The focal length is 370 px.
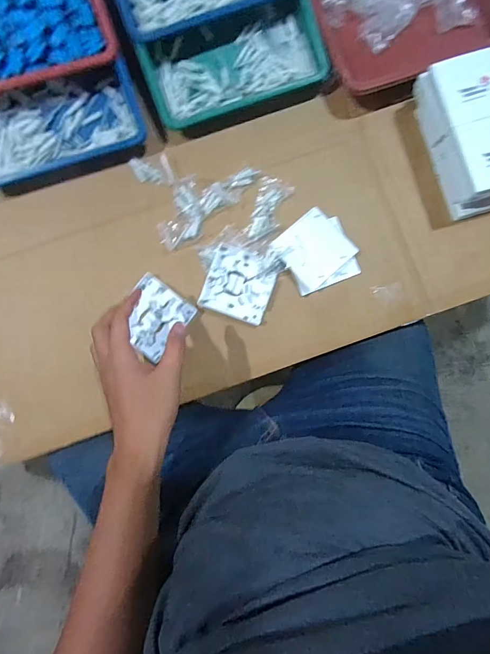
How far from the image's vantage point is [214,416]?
0.515 metres

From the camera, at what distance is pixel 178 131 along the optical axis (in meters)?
0.509

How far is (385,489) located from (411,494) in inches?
0.96

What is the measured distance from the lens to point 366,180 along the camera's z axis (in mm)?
520

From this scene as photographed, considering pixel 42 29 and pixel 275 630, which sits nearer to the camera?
pixel 275 630

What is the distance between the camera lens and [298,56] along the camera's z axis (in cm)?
49.6

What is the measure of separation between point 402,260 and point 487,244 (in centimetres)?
11.3

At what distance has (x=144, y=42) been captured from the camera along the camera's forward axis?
0.473 meters

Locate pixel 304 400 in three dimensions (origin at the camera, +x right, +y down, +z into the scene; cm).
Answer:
(7.5, 9.0, 47.3)

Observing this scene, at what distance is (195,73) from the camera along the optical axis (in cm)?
50.1

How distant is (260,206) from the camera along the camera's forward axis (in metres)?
0.501

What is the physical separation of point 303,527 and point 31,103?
1.995 feet

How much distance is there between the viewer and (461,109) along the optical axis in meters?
0.425

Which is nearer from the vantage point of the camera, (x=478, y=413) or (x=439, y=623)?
(x=439, y=623)

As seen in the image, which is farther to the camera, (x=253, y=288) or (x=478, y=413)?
(x=478, y=413)

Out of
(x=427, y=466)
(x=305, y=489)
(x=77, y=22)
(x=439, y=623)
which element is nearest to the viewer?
(x=439, y=623)

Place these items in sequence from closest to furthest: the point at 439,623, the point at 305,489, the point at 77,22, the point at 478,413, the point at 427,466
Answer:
the point at 439,623 < the point at 305,489 < the point at 427,466 < the point at 77,22 < the point at 478,413

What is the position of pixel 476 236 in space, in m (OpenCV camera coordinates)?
(0.318, -0.125, 0.496)

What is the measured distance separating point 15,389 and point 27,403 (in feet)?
0.085

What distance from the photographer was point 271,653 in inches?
9.20

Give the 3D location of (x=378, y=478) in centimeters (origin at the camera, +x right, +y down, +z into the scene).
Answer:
(12.0, 13.5, 34.1)

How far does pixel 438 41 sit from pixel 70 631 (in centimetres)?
80.6

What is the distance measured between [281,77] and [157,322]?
383 millimetres
